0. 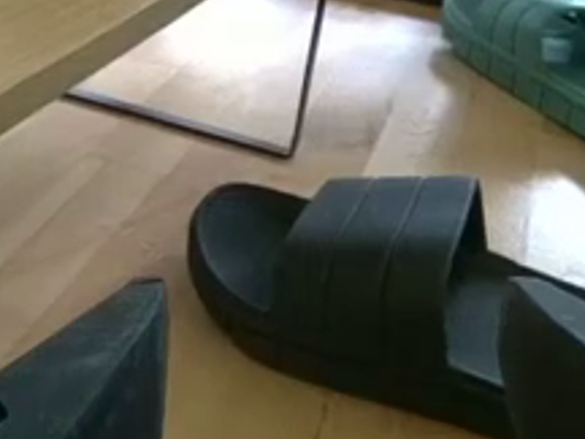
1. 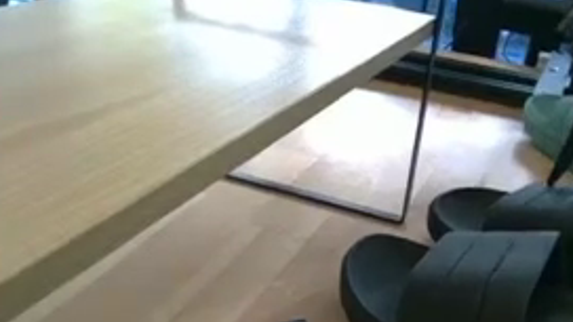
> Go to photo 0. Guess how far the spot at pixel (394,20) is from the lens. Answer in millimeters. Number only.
714
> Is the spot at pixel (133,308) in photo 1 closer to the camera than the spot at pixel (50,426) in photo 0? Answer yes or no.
No
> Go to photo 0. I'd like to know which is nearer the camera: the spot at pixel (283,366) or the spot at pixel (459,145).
spot at pixel (283,366)
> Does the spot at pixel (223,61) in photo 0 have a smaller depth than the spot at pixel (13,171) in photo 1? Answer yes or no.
No
